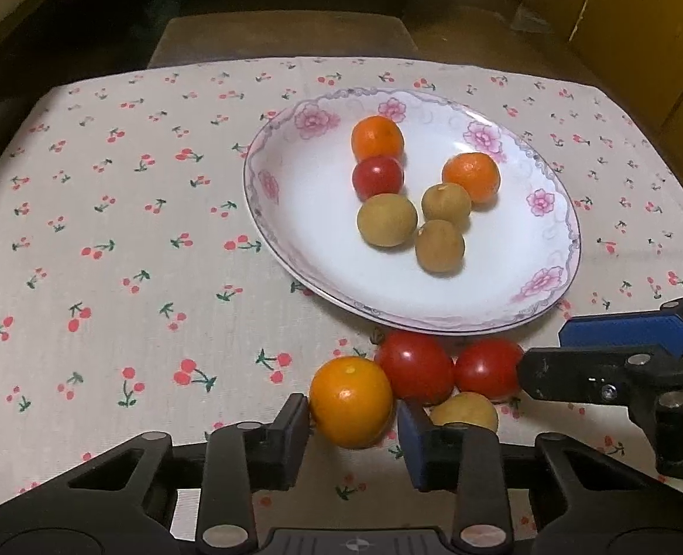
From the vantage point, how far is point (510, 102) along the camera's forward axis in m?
0.356

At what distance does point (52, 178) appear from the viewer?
24.2cm

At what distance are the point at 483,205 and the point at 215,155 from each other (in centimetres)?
17.4

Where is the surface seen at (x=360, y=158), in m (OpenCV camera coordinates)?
(0.011, -0.071, 0.255)

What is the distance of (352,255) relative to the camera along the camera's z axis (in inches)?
8.78

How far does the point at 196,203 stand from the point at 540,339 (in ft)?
0.673

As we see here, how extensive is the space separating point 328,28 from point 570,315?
38.8 cm

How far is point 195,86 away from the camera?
318 millimetres

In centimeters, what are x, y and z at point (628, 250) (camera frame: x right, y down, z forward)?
(20.5, -2.3, 26.4)

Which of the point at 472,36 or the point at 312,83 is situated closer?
the point at 312,83

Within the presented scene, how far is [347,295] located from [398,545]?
0.452ft

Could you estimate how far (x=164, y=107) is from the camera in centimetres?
29.9

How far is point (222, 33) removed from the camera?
40.5 cm

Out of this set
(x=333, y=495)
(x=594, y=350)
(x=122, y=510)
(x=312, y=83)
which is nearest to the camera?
(x=122, y=510)

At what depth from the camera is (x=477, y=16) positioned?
3.972 feet

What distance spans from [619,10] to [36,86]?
3.703 ft

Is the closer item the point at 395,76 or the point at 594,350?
the point at 594,350

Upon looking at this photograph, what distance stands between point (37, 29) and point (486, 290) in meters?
0.452

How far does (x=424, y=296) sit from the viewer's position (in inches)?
8.43

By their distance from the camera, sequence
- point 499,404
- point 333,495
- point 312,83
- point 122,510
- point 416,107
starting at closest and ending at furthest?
point 122,510, point 333,495, point 499,404, point 416,107, point 312,83

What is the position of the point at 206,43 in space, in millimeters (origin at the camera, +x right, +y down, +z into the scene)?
(-139, -241, 389)

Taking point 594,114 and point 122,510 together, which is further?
point 594,114

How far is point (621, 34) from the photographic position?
29.81 inches
